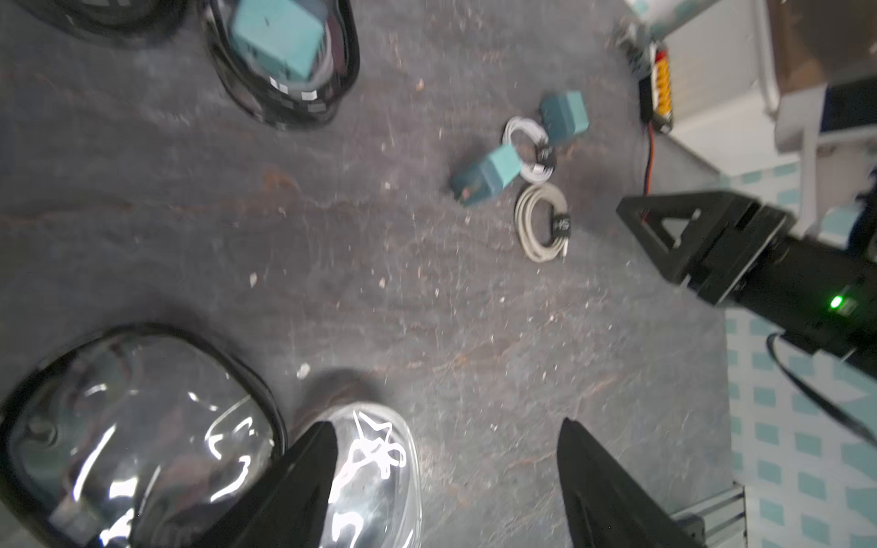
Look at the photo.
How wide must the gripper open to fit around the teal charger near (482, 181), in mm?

27

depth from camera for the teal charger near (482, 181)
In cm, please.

23.5

